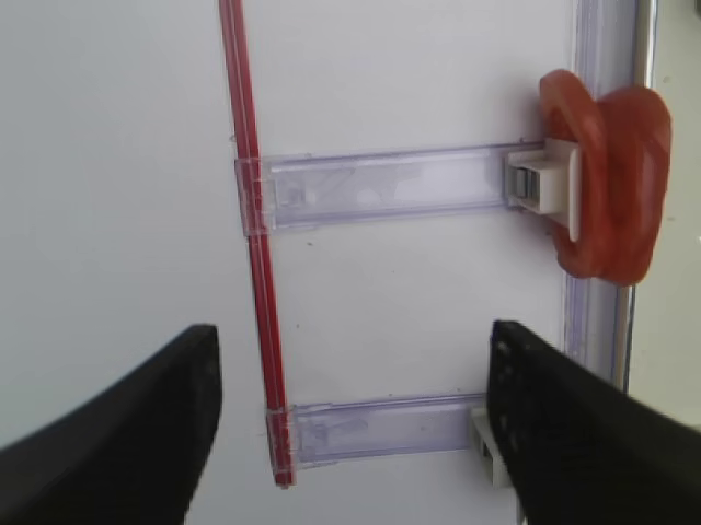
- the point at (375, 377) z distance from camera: 30.0 centimeters
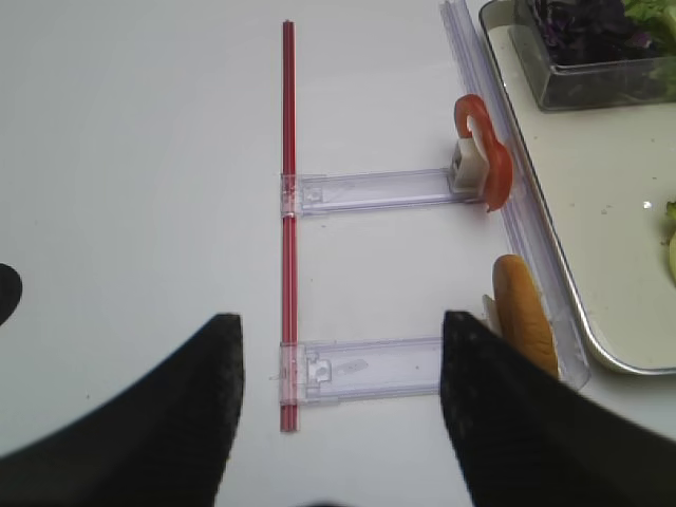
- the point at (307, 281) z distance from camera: 36.7 centimeters
